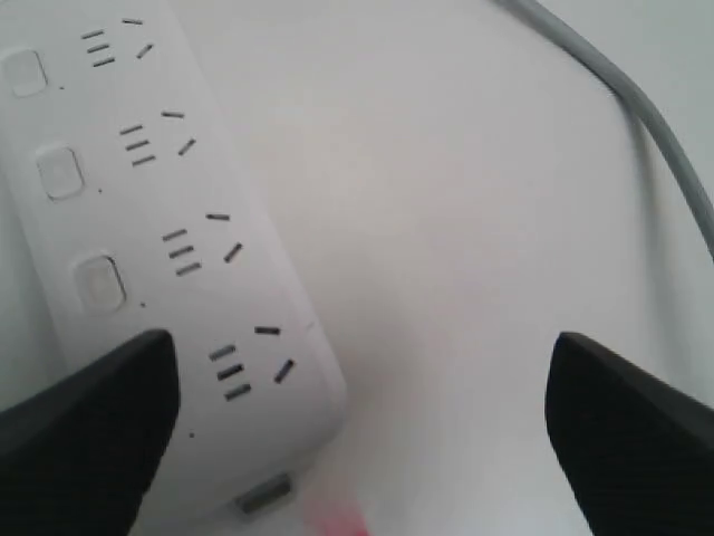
The distance between the camera and pixel (259, 158) comes out to 22 cm.
Pixel (379, 259) appears at a camera distance of 21 cm.
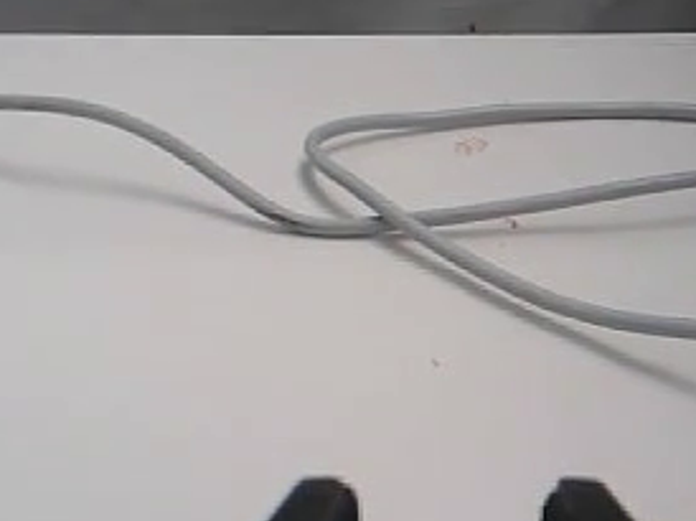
The distance between the camera and pixel (656, 69) comes out to 64 cm.
Pixel (422, 74) appears at a camera distance of 64 cm.
